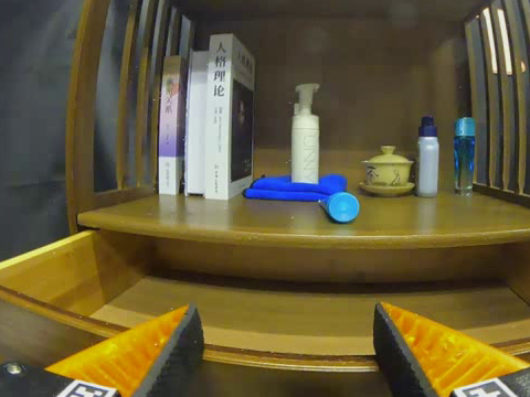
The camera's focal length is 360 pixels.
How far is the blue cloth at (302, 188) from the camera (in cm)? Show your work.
Actual size ≈ 14.7 cm
Edge pixels: (246, 190), (345, 187)
Apparent size = √((345 − 246)² + (190 − 187)²) = 99 px
Depth = focal length × actual size ÷ apparent size = 360 × 14.7 ÷ 99 = 53.5 cm
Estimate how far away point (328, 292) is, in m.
0.417
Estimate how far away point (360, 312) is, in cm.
35.9
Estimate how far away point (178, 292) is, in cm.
40.7
